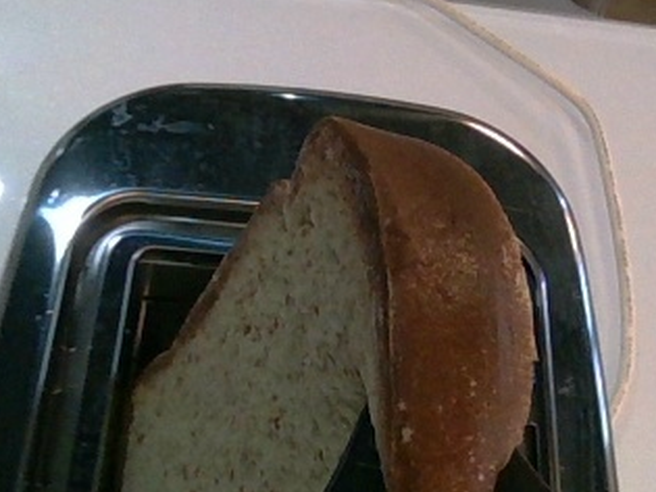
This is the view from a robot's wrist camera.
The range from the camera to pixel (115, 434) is 192mm.
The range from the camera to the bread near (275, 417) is 138mm.
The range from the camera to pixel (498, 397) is 82mm.
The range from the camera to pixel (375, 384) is 84mm.
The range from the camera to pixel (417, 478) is 76mm.
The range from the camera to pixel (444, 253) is 89mm.
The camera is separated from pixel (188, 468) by 162mm.
